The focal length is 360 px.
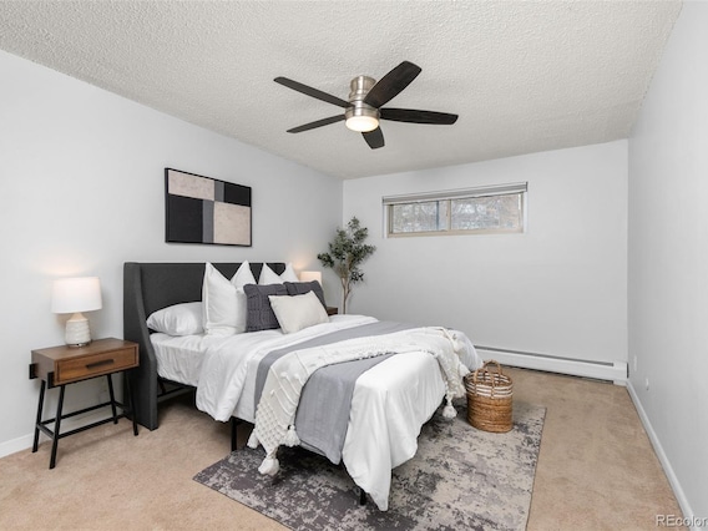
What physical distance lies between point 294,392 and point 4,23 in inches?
101

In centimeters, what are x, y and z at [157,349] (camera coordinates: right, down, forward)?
(-150, 64, 269)

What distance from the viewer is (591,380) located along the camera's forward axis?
12.7 feet

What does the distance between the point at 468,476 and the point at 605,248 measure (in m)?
3.11

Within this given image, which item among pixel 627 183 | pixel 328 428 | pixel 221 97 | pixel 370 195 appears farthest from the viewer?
pixel 370 195

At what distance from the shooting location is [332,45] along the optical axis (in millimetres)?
2135

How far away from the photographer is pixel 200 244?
3457mm

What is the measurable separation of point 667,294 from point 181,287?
3485 millimetres

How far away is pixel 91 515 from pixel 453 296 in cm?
411

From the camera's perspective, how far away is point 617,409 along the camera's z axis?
123 inches

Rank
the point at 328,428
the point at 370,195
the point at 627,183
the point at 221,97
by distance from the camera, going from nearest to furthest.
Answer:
the point at 328,428, the point at 221,97, the point at 627,183, the point at 370,195

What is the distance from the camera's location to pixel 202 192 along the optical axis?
11.2ft

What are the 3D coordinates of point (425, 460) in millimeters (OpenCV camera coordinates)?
(432, 1189, 2231)

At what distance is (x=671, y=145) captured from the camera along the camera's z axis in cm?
217

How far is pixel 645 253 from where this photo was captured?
2.90 m

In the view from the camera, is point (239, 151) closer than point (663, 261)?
No

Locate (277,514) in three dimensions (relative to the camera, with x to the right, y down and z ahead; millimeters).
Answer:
(-369, 1188, 1716)

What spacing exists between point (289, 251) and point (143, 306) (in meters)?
2.02

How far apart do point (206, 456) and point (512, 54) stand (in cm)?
313

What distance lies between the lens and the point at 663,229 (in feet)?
7.58

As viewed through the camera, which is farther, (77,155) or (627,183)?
(627,183)

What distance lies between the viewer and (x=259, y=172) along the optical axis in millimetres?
4114

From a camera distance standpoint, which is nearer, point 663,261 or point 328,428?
point 328,428
